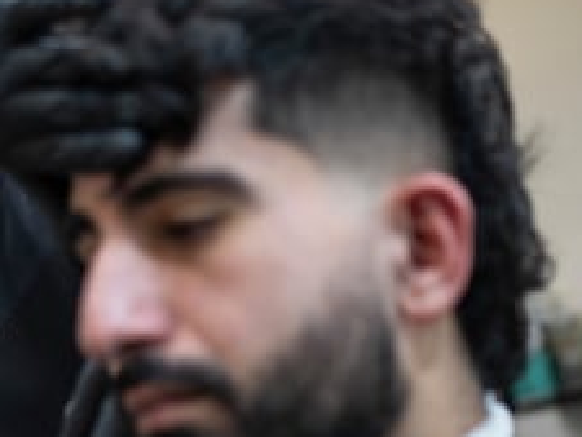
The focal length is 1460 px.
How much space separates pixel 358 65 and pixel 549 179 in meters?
2.51

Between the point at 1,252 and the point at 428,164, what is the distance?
636 millimetres

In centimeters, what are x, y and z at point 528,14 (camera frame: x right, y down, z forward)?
(57, -50, 369)

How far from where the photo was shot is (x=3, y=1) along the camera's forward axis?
971mm

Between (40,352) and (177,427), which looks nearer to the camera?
(177,427)

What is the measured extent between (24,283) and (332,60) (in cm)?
60

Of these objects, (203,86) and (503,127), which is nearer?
(203,86)

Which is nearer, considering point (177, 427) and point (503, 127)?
point (177, 427)

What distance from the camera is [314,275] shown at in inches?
35.9

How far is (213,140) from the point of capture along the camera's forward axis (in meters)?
0.94

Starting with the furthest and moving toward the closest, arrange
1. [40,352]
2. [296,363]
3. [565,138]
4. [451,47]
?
[565,138] → [40,352] → [451,47] → [296,363]

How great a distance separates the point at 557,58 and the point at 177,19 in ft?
9.05

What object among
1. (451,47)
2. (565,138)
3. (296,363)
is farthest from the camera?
(565,138)

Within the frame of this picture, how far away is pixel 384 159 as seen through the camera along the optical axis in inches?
38.7

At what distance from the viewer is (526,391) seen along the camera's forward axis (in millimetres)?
3638

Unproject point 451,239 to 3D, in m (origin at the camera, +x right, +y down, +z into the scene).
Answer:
(0.11, 0.01, 1.00)

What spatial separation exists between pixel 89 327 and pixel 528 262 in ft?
1.24

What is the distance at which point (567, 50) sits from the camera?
3.61 metres

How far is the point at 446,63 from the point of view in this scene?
1075 millimetres

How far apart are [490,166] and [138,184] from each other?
0.95ft

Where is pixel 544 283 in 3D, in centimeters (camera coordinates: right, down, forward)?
(20, 5, 122)

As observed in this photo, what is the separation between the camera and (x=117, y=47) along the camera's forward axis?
94 centimetres

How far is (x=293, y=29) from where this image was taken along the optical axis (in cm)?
98
